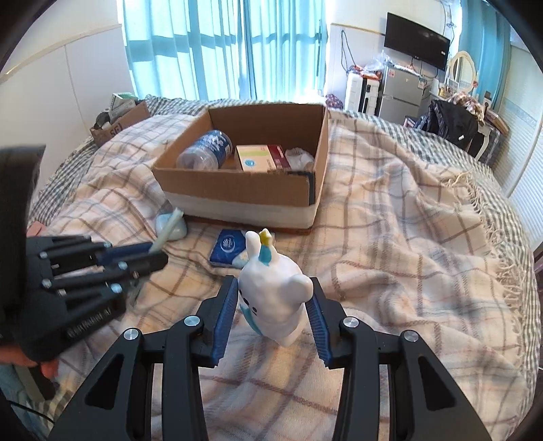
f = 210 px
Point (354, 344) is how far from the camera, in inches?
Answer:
roughly 2.4 inches
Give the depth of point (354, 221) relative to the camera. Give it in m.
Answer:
roughly 0.277 metres
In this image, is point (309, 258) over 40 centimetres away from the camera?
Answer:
no
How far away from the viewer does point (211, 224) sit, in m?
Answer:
roughly 0.308 metres
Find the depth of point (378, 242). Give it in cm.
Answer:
roughly 21.7 centimetres
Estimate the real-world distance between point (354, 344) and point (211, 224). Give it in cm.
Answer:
roughly 27.8 centimetres
